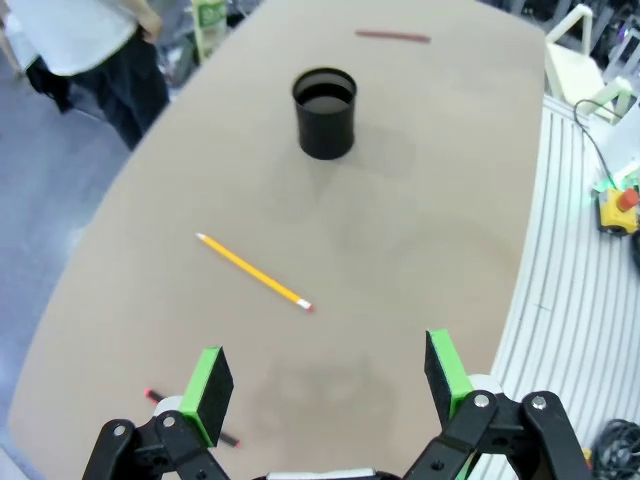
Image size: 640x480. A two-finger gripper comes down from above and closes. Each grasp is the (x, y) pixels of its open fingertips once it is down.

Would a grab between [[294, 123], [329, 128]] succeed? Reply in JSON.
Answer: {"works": false, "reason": "finger_hits_object"}

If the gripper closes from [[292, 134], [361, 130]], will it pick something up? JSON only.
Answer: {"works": false, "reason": "slips"}

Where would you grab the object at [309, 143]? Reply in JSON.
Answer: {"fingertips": [[290, 124], [358, 124]]}

